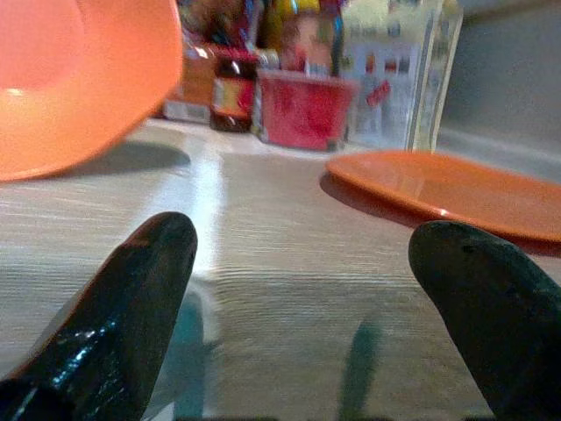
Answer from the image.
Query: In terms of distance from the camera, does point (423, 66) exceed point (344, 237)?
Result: yes
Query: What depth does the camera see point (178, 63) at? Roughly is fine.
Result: 21 cm
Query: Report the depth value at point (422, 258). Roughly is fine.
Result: 10 cm
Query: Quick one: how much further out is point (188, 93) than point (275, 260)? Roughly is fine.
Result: 36 cm
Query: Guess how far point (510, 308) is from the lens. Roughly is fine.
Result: 7 cm
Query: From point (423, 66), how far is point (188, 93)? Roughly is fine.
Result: 32 cm
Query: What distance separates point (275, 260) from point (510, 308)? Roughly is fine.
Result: 9 cm
